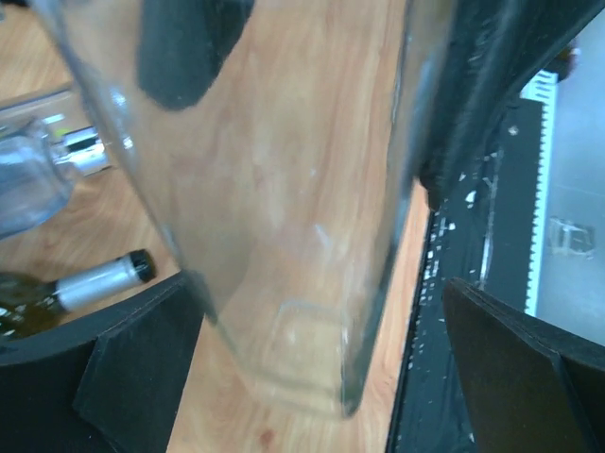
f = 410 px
What depth would a depth sensor at the camera report for the point at (36, 416) (inches)? Number only.

2.6

If you measured straight from the point at (522, 176) to the point at (36, 416) with a ruler, what would you get (inches)? Number only.

20.3

camera-to-point at (522, 176) minus camera-to-point at (55, 352) (inches)? Number only.

15.6

Could you estimate how far the point at (109, 287) is from the camera (inches)? Number only.

12.8

